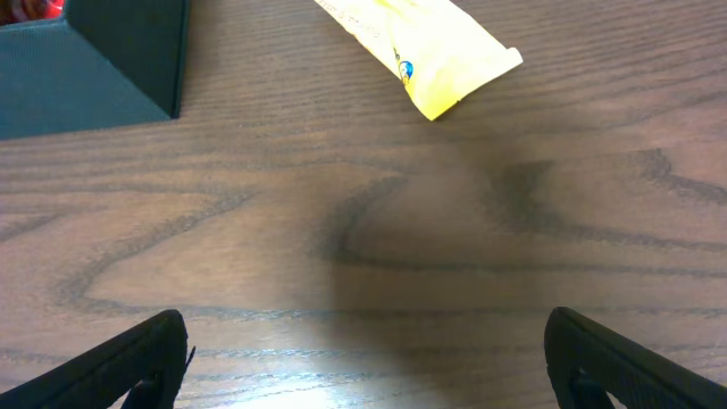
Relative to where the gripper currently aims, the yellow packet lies 3.9cm right and 6.4cm up.
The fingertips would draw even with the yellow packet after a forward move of 13.0cm.
